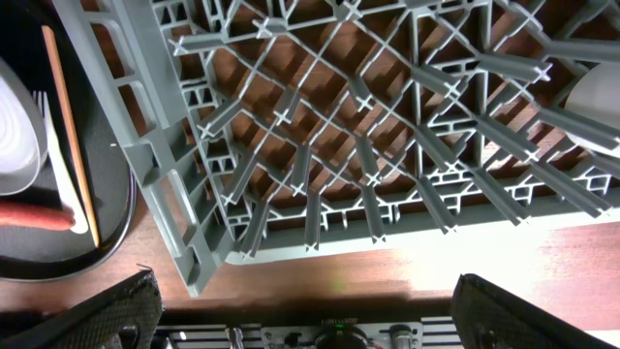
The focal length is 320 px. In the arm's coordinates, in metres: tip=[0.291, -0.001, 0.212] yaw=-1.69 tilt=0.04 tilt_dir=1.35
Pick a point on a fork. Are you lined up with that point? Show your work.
Fork: at (70, 200)
Going straight down, the gripper lands at: (318, 118)
Gap right in the picture: about -0.273 m
Gap up in the picture: about -0.099 m
Picture right, in the arm's axes = (cos(yaw), sin(yaw)) = (cos(-1.69), sin(-1.69)) = (-0.119, -0.993)
Picture up, in the arm's axes = (-sin(yaw), cos(yaw)) = (0.993, -0.119)
Move = gap right * picture right + gap up * picture up = -0.273 * (-0.119, -0.993) + (-0.099) * (0.993, -0.119) = (-0.066, 0.283) m
Target = tip + move = (0.291, -0.001) + (-0.066, 0.283) = (0.225, 0.282) m
Distance to move = sqrt((-0.066)^2 + 0.283^2) = 0.291 m
Lined up (within 0.02 m)? 0.291 >= 0.02, so no
